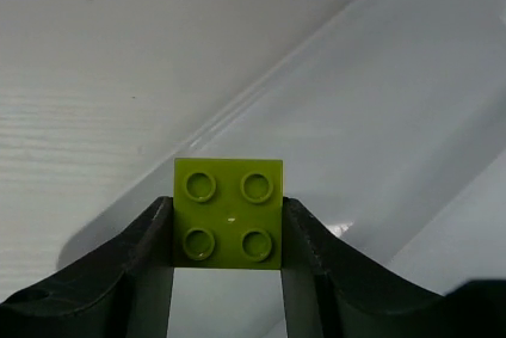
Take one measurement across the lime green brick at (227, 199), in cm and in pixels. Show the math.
True size ≈ 3.1 cm
Edge pixels: (226, 268), (228, 159)
Apparent size = sqrt((228 - 226)^2 + (268 - 159)^2) = 109 px
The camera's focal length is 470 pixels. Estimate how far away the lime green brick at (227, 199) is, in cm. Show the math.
Depth = focal length * true size / apparent size = 470 * 3.1 / 109 = 13.4 cm
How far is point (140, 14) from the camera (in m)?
0.226
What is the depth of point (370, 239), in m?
0.215
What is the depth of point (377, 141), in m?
0.222
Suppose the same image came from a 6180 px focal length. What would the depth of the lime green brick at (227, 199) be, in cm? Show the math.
Depth = focal length * true size / apparent size = 6180 * 3.1 / 109 = 175.8 cm
